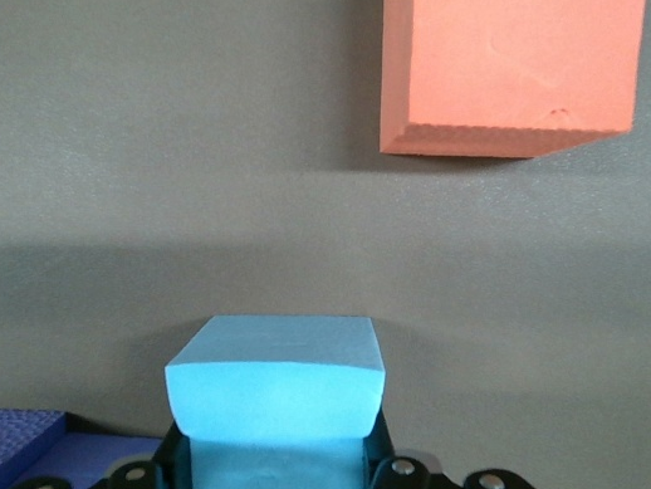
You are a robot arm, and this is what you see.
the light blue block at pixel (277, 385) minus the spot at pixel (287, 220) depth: -54 millimeters.
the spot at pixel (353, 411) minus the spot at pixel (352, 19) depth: -49 millimeters.
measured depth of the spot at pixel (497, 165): 186 millimeters.
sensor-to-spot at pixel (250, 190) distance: 185 millimeters.
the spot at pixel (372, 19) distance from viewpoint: 182 millimeters.
